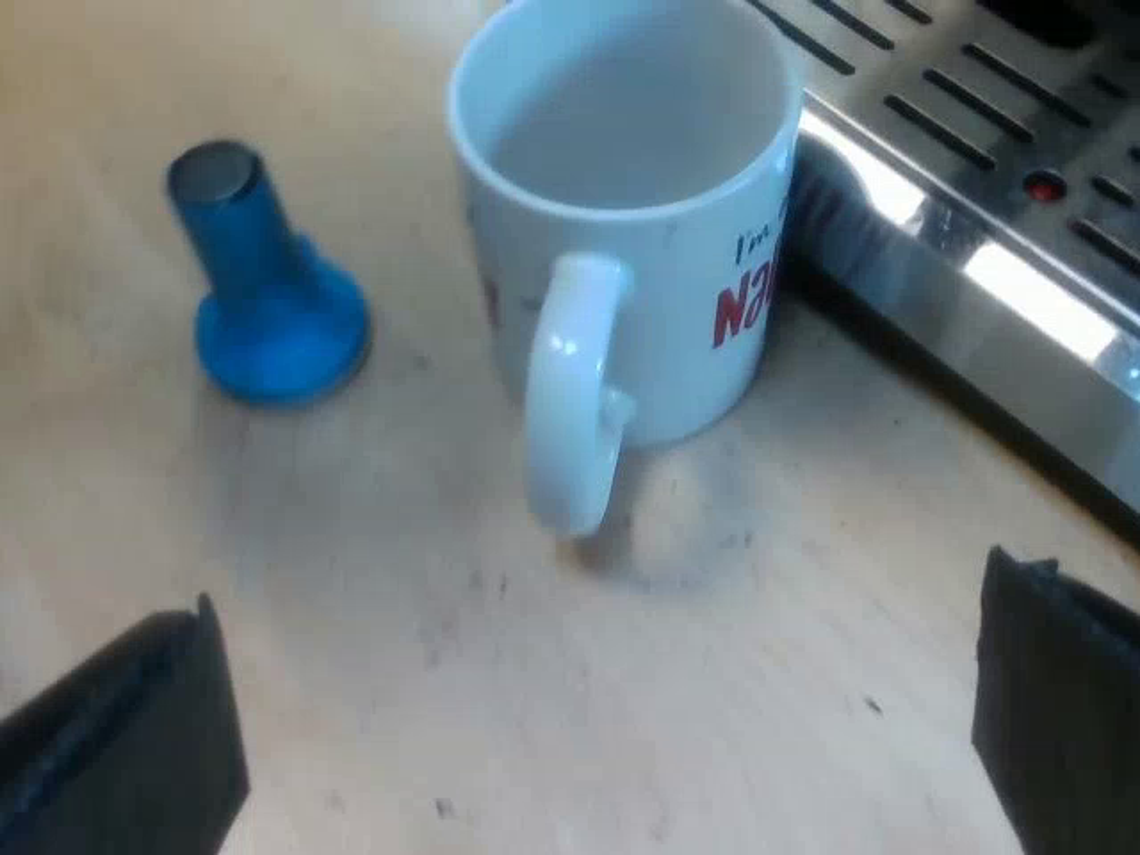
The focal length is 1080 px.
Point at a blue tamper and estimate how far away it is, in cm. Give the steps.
Position in the image: (268, 285)
Opposite edges: (247, 146), (297, 403)
Size in the image = sqrt((297 - 247)^2 + (403 - 146)^2) = 262 px
True size ≈ 7.3 cm
Depth = focal length * true size / size in the image = 1080 * 7.3 / 262 = 30.1 cm
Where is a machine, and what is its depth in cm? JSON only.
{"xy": [998, 232], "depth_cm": 26.7}
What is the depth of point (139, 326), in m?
0.338
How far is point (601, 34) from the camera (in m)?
0.277
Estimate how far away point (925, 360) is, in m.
0.316
